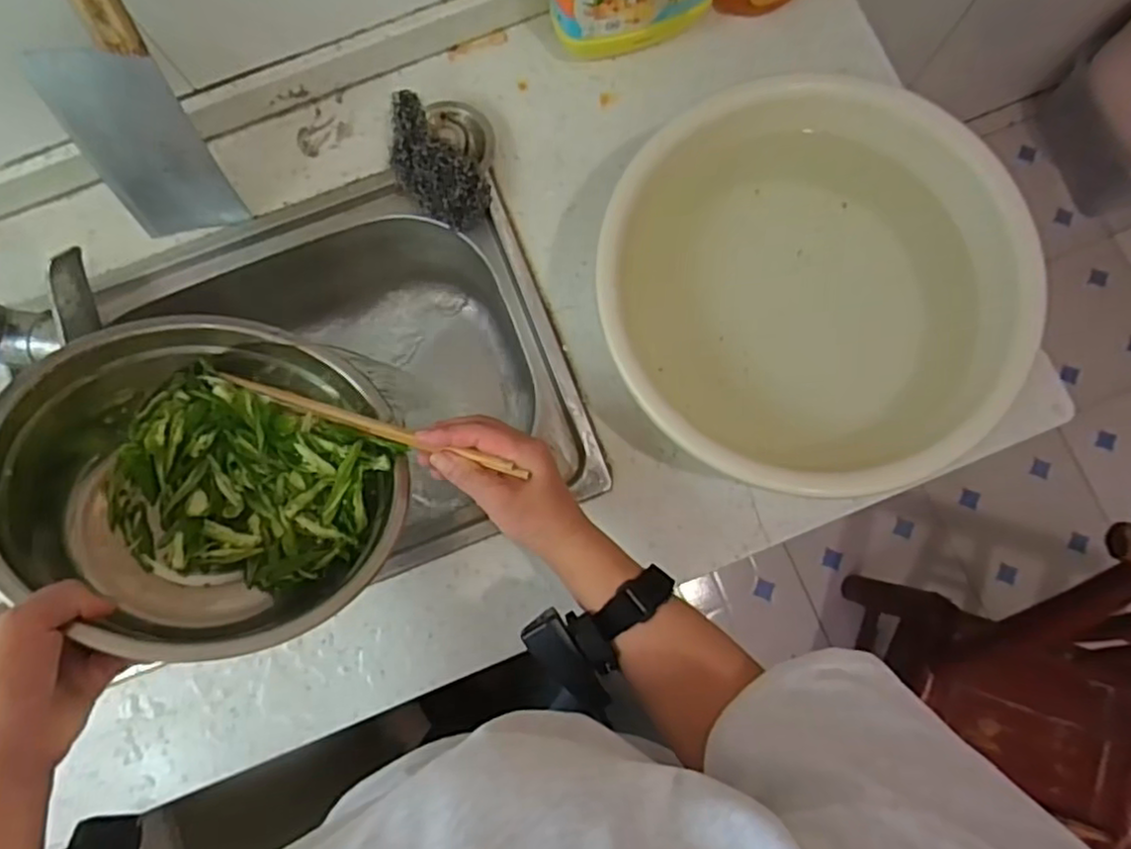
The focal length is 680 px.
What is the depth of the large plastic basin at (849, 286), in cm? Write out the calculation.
Endpoints: (596, 289), (1048, 289)
True size ≈ 36.5 cm
Size in the image = 1048 - 596 = 452 px
Depth = focal length * true size / size in the image = 680 * 36.5 / 452 = 54.9 cm
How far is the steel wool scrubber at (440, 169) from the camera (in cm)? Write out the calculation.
Endpoints: (391, 113), (489, 208)
True size ≈ 12.2 cm
Size in the image = sqrt((489 - 391)^2 + (208 - 113)^2) = 136 px
Depth = focal length * true size / size in the image = 680 * 12.2 / 136 = 61.0 cm
